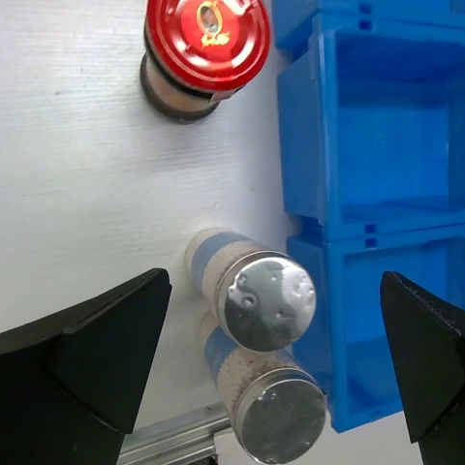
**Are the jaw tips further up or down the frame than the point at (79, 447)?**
up

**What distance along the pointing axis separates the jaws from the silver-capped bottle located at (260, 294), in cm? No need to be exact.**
3 centimeters

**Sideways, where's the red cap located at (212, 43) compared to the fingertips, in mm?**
34 millimeters to the left

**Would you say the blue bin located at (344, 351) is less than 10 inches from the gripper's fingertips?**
yes

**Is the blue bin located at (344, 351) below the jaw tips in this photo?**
yes

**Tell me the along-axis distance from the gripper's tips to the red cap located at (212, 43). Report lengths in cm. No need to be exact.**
12 centimeters

